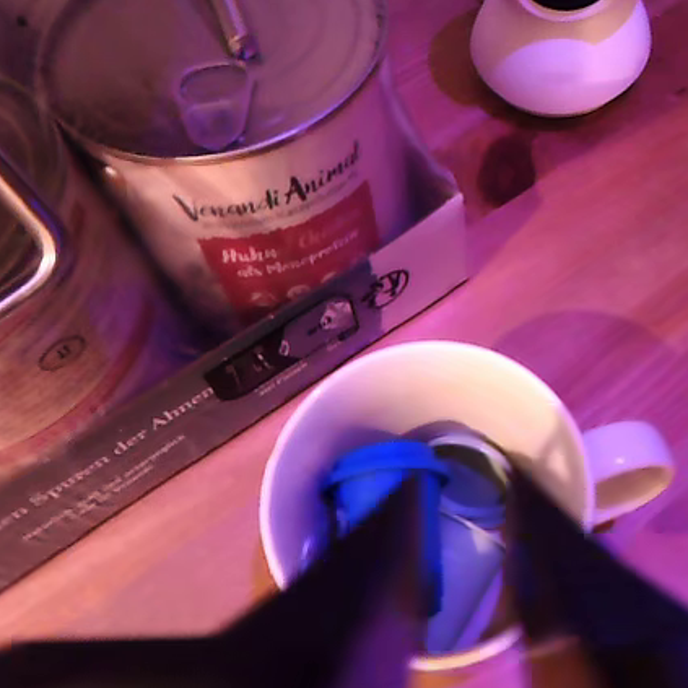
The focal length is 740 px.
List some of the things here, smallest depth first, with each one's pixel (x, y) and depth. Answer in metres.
1. white mug: [602, 474]; 0.189 m
2. blue plastic cap: [363, 477]; 0.199 m

